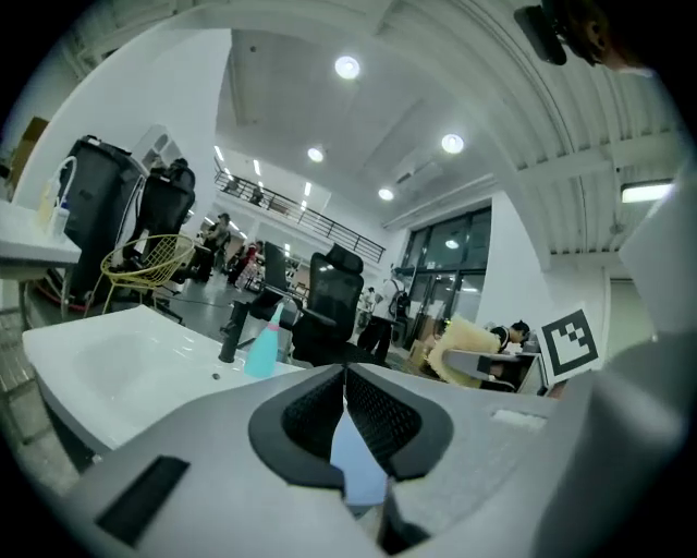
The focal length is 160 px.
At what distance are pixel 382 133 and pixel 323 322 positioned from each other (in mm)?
5220

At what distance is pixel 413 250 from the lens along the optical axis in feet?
17.40

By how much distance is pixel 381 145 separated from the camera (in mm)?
3925

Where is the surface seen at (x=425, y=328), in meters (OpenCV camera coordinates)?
(1.957, 1.218, 3.744)

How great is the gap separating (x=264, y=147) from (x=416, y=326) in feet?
24.25

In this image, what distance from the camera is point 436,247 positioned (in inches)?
175.13

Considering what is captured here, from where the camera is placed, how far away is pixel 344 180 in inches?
213.41

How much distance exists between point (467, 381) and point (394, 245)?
19.850 feet

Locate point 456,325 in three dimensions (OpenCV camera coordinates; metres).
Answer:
(0.161, 0.067, 0.208)

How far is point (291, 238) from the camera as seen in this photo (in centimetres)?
522.2

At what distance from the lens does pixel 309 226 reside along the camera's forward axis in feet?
18.12

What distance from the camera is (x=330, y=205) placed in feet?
18.57

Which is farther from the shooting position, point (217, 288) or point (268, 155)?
point (268, 155)

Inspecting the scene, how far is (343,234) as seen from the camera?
5845 millimetres

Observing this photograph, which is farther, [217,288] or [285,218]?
[285,218]

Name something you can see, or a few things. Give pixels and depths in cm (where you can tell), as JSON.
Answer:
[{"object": "sink basin", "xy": [110, 372]}, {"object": "sponge", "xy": [467, 336], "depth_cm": 19.2}]

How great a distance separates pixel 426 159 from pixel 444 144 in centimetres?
85.5

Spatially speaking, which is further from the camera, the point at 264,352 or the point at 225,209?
the point at 225,209
